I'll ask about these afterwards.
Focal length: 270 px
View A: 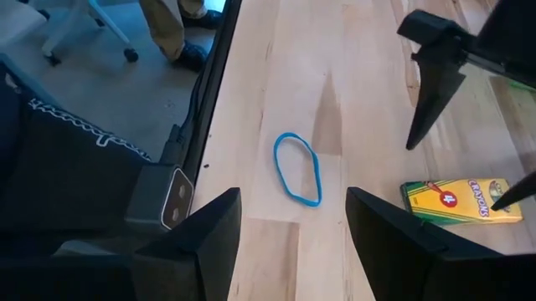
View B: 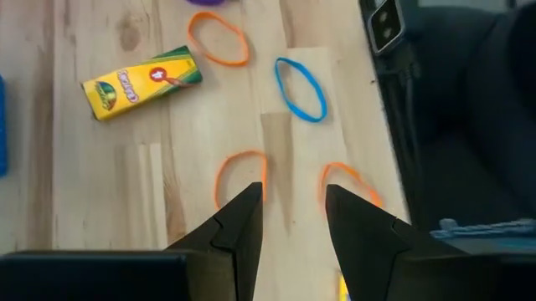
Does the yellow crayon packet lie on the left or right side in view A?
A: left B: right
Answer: B
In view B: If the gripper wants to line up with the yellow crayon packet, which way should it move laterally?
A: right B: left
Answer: B
